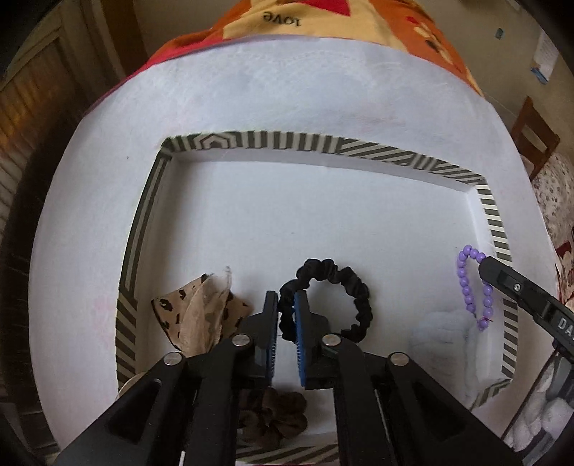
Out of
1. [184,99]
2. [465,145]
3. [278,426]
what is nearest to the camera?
[278,426]

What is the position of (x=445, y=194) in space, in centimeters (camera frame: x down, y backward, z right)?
(-4.9, -19.1, 17.1)

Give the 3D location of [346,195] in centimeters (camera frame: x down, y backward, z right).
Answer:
(-3.8, -17.8, 4.9)

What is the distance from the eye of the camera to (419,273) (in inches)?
6.27

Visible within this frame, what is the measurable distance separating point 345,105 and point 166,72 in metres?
0.21

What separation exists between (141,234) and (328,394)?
0.564 ft

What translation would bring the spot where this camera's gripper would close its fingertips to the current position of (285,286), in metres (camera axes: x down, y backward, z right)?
(-0.006, -0.006, -0.001)

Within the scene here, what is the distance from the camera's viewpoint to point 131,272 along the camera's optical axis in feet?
0.39

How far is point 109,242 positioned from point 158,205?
2.58 inches

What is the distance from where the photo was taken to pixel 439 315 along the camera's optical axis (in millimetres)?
121

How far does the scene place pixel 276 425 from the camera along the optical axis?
9.9 cm

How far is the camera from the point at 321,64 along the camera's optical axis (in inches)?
7.42

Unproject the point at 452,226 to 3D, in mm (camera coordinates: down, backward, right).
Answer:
(-15, -178, 169)

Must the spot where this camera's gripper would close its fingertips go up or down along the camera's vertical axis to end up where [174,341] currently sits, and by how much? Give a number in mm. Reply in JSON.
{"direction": "down", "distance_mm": 34}

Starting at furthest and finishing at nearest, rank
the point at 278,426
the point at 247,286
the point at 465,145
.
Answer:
the point at 465,145, the point at 247,286, the point at 278,426

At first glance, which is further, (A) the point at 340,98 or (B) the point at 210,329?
(A) the point at 340,98

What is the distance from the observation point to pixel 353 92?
0.19m

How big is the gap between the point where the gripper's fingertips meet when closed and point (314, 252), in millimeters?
44

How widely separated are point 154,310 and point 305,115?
8.35 inches

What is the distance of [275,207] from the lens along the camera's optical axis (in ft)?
0.56

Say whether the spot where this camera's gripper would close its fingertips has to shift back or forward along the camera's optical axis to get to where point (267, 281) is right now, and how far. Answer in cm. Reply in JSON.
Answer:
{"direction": "forward", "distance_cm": 2.0}

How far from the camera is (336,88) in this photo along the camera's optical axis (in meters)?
0.19

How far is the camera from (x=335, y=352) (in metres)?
0.07

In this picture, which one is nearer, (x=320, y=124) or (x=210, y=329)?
(x=210, y=329)

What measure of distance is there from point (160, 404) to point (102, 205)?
20.6 centimetres

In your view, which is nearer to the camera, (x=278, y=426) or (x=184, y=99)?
(x=278, y=426)

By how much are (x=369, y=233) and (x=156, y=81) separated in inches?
11.27
